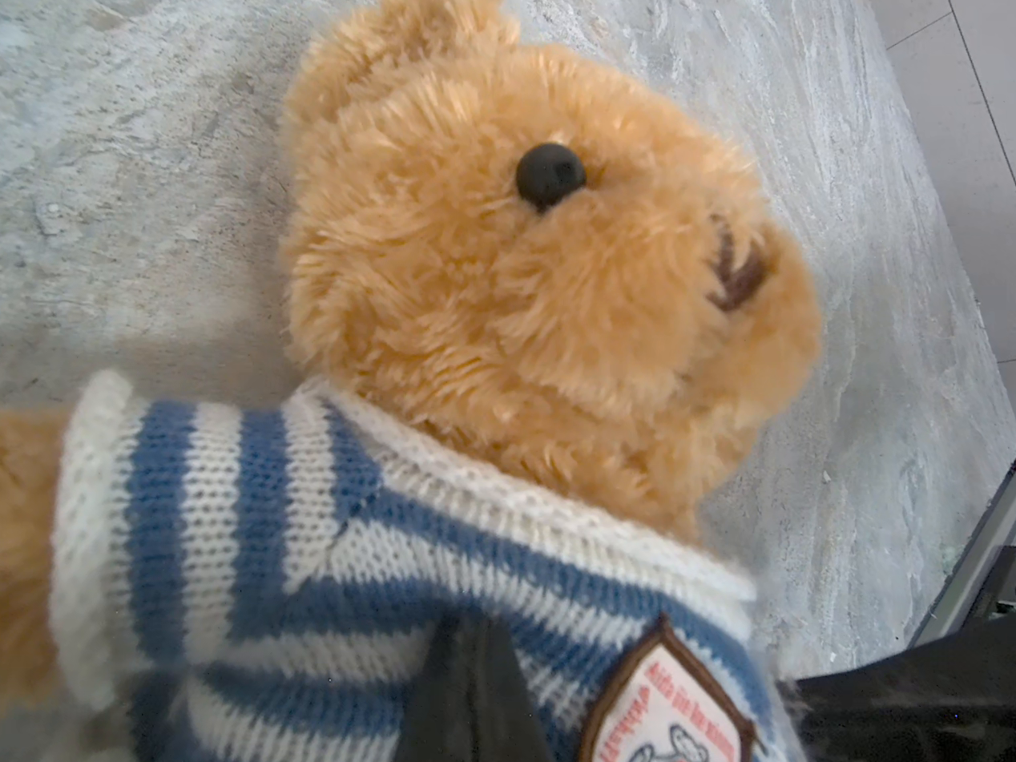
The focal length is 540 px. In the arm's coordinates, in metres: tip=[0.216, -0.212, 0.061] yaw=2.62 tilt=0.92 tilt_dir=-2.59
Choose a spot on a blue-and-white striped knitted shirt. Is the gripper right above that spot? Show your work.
Blue-and-white striped knitted shirt: pixel (272, 546)
Spot straight below the gripper: (462, 646)
Error right in the image ≈ -0.034 m
Error up in the image ≈ 0.016 m
Image right, in the arm's axes = (cos(yaw), sin(yaw)) = (cos(2.62), sin(2.62)) = (-0.867, 0.498)
Image up, in the arm's axes = (-sin(yaw), cos(yaw)) = (-0.498, -0.867)
Move = error right * image right + error up * image up = -0.034 * (-0.867, 0.498) + 0.016 * (-0.498, -0.867) = (0.022, -0.031) m
Goal = tip + move = (0.216, -0.212) + (0.022, -0.031) = (0.238, -0.243) m
Length of the move = sqrt(0.022^2 + (-0.031)^2) = 0.038 m
Lined up (within 0.02 m)? 0.038 >= 0.02, so no
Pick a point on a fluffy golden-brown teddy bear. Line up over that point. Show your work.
Fluffy golden-brown teddy bear: pixel (555, 316)
Spot straight below the gripper: (462, 646)
Error right in the image ≈ 0.003 m
Error up in the image ≈ 0.050 m
Image right, in the arm's axes = (cos(yaw), sin(yaw)) = (cos(2.62), sin(2.62)) = (-0.867, 0.498)
Image up, in the arm's axes = (-sin(yaw), cos(yaw)) = (-0.498, -0.867)
Move = error right * image right + error up * image up = 0.003 * (-0.867, 0.498) + 0.050 * (-0.498, -0.867) = (-0.028, -0.042) m
Goal = tip + move = (0.216, -0.212) + (-0.028, -0.042) = (0.188, -0.254) m
Length of the move = sqrt((-0.028)^2 + (-0.042)^2) = 0.050 m
Lined up to begin with (within 0.02 m)? 0.050 >= 0.02, so no
